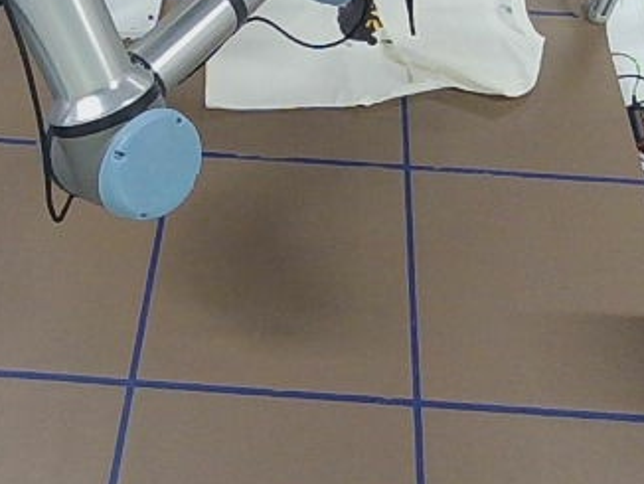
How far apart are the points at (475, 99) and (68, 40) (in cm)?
85.5
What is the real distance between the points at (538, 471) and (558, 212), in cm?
42.0
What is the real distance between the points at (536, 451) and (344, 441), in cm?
25.5
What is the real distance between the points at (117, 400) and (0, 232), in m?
0.347
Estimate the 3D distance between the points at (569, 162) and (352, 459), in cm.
63.4
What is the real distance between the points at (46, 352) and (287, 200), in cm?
43.5
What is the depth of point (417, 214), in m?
1.183
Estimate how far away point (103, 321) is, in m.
1.075
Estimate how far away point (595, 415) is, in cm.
99.9
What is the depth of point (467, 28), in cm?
141.3
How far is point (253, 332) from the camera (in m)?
1.062
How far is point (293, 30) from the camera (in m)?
1.418
